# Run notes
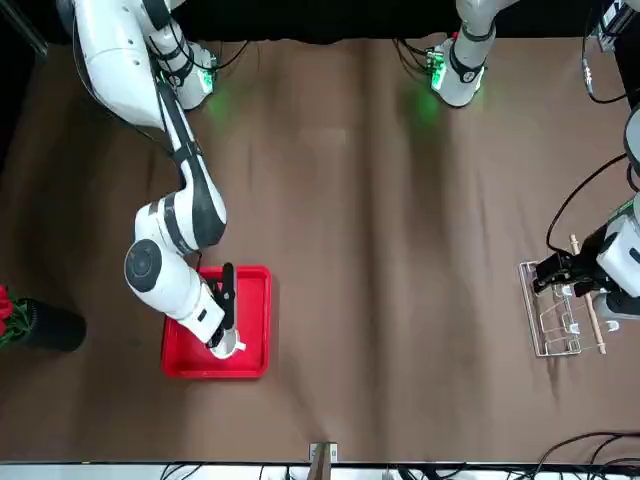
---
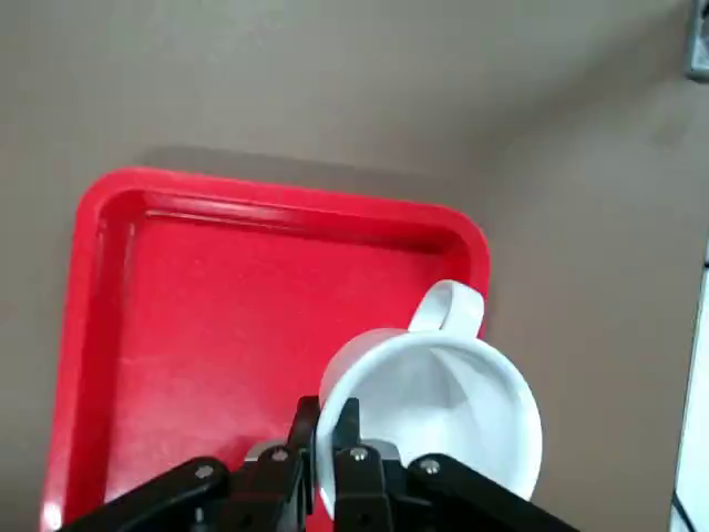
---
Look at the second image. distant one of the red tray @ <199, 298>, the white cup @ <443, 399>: red tray
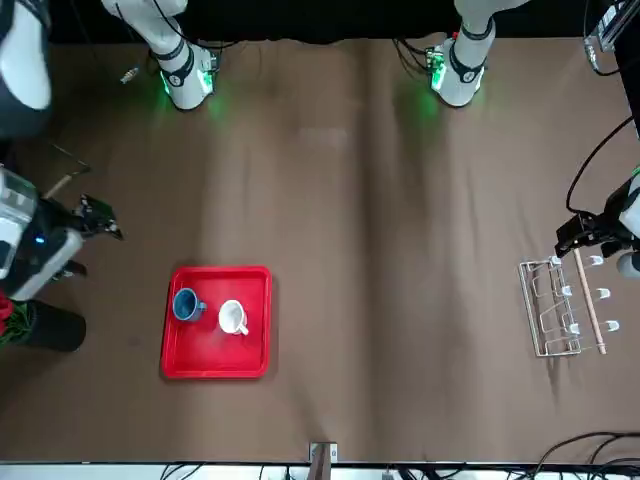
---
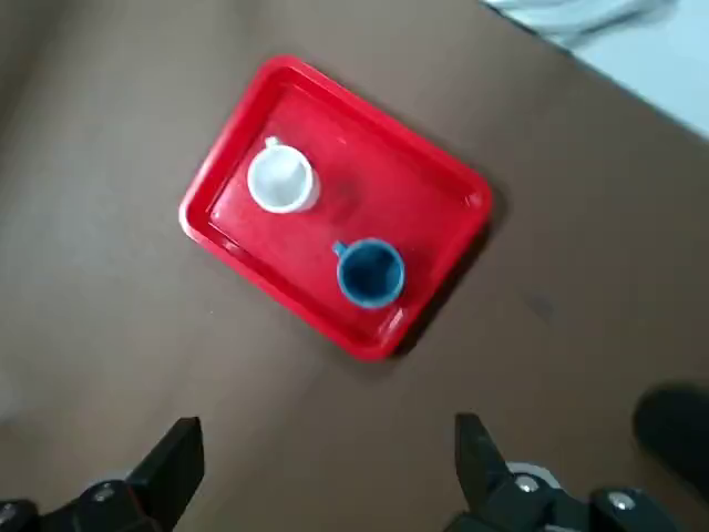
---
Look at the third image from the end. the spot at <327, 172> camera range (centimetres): 30.1
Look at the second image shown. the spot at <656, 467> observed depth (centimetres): 32.5
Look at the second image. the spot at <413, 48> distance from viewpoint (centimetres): 30.3
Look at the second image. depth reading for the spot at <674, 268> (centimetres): 32.2
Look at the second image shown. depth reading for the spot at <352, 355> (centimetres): 15.7
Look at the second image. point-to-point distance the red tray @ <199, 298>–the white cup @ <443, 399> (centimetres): 18.7
